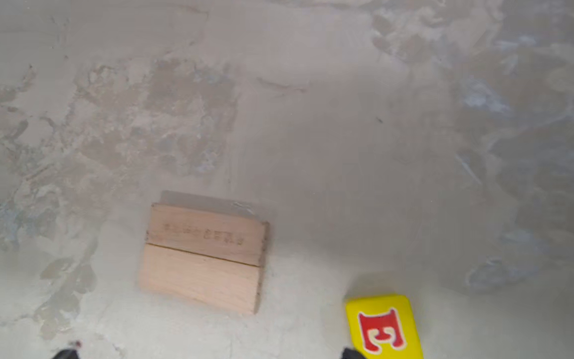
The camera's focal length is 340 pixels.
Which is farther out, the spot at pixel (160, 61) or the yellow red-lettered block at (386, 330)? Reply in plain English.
Comparing how far the spot at pixel (160, 61) and the yellow red-lettered block at (386, 330) are from the camera, the farther is the spot at pixel (160, 61).
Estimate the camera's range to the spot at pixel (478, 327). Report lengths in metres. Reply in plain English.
The camera sees the spot at pixel (478, 327) at a depth of 0.192 metres.
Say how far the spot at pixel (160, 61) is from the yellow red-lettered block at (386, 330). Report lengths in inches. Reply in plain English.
The actual distance between the spot at pixel (160, 61) and the yellow red-lettered block at (386, 330) is close to 8.6 inches.
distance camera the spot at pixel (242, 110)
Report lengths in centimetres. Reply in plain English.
Looking through the camera, the spot at pixel (242, 110) is about 22.8 centimetres away.
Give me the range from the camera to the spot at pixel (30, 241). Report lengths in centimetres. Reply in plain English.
The spot at pixel (30, 241) appears at a camera distance of 22.1 centimetres.
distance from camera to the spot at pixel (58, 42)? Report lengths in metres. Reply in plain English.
Relative to the camera, the spot at pixel (58, 42) sits at a depth of 0.258 metres.
